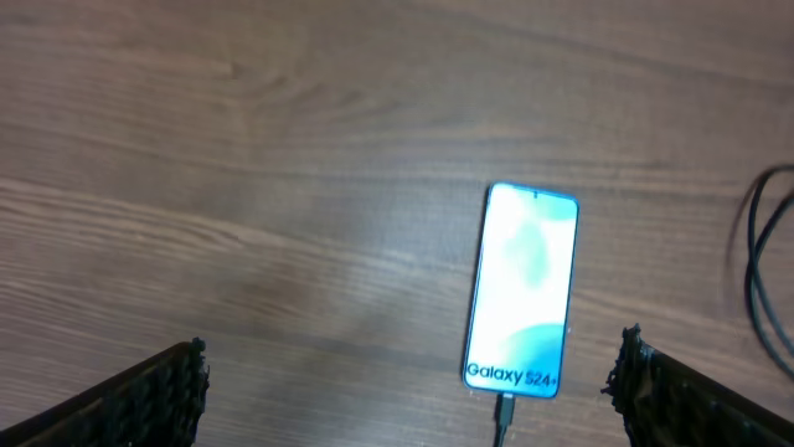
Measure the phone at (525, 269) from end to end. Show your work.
Actual size ≈ 15.8 cm
Edge pixels: (508, 392), (537, 189)
Apparent size = √((537 − 508)² + (392 − 189)²) = 205 px
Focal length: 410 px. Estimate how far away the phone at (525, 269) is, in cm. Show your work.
Distance from the camera = focal length × actual size / apparent size = 410 × 15.8 / 205 = 31.6 cm
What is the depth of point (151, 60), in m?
0.311
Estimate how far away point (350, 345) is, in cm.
30.1
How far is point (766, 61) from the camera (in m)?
0.370
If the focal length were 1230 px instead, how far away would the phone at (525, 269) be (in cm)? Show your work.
Distance from the camera = focal length × actual size / apparent size = 1230 × 15.8 / 205 = 94.8 cm
